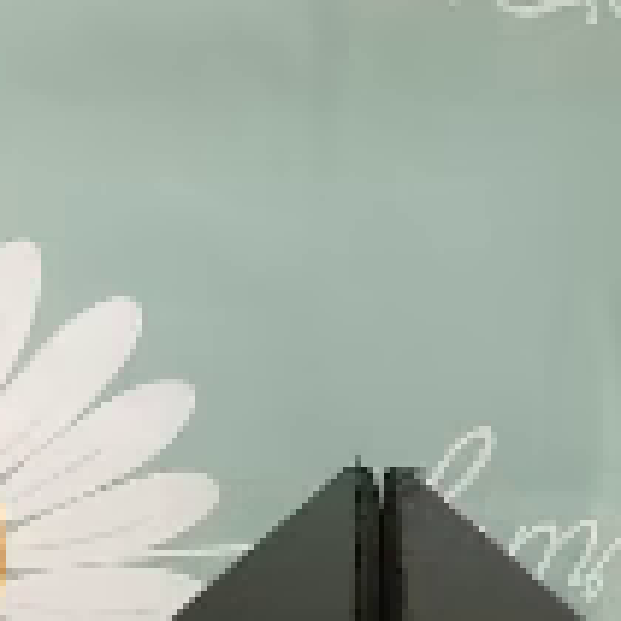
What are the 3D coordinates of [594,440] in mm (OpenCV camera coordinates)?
(64, 29, 316)

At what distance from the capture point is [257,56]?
0.27m

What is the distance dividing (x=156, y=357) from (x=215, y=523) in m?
0.04

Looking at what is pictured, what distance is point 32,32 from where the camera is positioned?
0.829ft

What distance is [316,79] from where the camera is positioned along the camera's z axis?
10.91 inches

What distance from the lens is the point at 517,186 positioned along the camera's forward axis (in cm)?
30.0

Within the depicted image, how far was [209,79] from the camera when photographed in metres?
0.27

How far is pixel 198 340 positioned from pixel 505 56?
8.9cm

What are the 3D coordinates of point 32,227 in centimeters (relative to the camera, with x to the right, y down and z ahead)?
(-4.9, -1.5, 25.6)

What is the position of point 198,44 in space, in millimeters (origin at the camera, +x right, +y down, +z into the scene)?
(-21, -50, 266)

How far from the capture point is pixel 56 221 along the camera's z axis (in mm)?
258

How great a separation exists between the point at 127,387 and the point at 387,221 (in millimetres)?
62

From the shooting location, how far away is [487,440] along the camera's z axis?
0.995 ft

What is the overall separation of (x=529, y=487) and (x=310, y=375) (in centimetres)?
6.0

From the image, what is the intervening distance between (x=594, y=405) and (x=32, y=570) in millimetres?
128

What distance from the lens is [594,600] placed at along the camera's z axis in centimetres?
32.1

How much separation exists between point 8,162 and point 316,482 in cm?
8.8

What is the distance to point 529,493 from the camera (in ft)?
1.01
